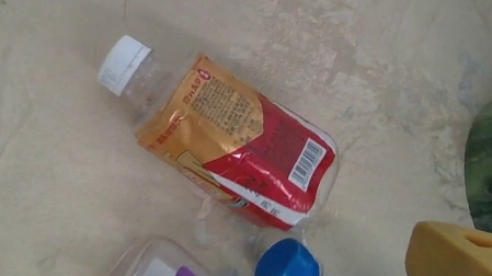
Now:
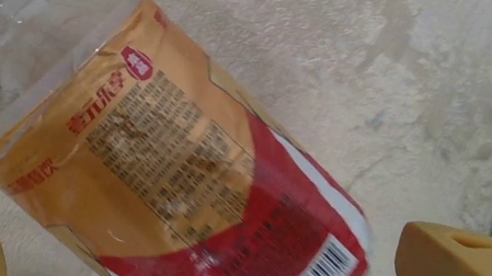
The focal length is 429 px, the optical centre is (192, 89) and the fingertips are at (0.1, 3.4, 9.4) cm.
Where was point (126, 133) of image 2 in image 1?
[205, 100]
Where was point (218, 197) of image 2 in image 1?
[250, 123]
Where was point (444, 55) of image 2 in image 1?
[384, 66]
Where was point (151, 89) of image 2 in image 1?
[212, 82]
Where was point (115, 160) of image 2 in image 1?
[203, 112]
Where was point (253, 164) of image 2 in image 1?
[262, 108]
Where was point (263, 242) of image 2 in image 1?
[276, 142]
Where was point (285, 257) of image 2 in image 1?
[288, 149]
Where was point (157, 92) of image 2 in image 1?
[214, 83]
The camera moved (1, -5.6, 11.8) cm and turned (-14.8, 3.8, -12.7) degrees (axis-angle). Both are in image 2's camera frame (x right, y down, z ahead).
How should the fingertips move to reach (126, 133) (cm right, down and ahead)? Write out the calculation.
Same point in image 1: (205, 100)
Lens distortion: small
Corrected for the turn = (205, 100) rotated by (14.8, -3.8, 12.7) degrees = (186, -12)
Parallax in y = -12 − 133 = -145 px
Pixels from centre = -12 − 89 = -101 px
Depth = (focal length × move down − pixels from centre × move ahead) / parallax = (429 × (-5.6) − (-101) × 11.8) / (-145) = (-2402.4 − (-1191.8)) / (-145) = -1210.6 / (-145) = 8.3 cm
Right of the camera = (x − centre x) × depth / focal length = (126 − 192) × 8.3 / 429 = -1.3 cm
Down from the camera = (y − centre y) × depth / focal length = (133 − 89) × 8.3 / 429 = 0.9 cm
From the fingertips = (right, down, depth) − fingertips = (-1.3, 0.9, 8.3) − (0.1, 3.4, 9.4) = (-1.4, -2.5, -1.1) cm
Between the fingers? no
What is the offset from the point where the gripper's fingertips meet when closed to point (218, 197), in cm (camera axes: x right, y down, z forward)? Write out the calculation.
Same point in image 1: (250, 123)
Lens distortion: small
Corrected for the turn = (250, 123) rotated by (14.8, -3.8, 12.7) degrees = (225, 21)
Parallax in y = 21 − 197 = -176 px
Pixels from centre = 21 − 89 = -68 px
Depth = (focal length × move down − pixels from centre × move ahead) / parallax = (429 × (-5.6) − (-68) × 11.8) / (-176) = (-2402.4 − (-802.4)) / (-176) = -1600 / (-176) = 9.1 cm
Right of the camera = (x − centre x) × depth / focal length = (218 − 192) × 9.1 / 429 = 0.6 cm
Down from the camera = (y − centre y) × depth / focal length = (197 − 89) × 9.1 / 429 = 2.3 cm
From the fingertips = (right, down, depth) − fingertips = (0.6, 2.3, 9.1) − (0.1, 3.4, 9.4) = (0.5, -1.1, -0.3) cm
Between the fingers? maybe
